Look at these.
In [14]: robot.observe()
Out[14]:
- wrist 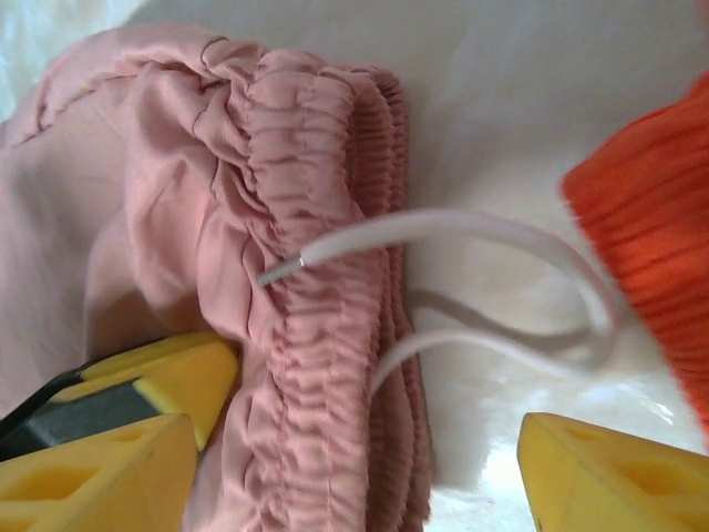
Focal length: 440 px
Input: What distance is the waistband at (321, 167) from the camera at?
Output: Close to 4.3 inches.
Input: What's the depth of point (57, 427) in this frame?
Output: Depth: 5.6 inches.
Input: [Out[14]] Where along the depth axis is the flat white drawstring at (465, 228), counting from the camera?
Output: Somewhere near 5.0 inches.
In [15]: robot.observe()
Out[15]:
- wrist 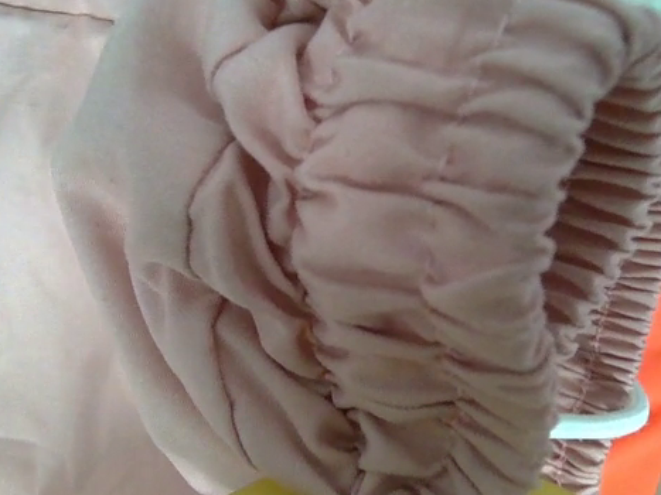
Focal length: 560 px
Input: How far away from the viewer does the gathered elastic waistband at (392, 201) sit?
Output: It's about 2.6 inches away.
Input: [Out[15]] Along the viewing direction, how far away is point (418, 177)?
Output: It's roughly 2.6 inches from the lens.
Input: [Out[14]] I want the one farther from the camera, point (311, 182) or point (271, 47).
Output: It's point (271, 47).
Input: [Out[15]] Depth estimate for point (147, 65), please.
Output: That's 3.5 inches.
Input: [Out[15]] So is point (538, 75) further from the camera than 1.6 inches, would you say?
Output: Yes.
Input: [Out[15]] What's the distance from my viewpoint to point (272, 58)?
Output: The camera is 3.0 inches from point (272, 58).
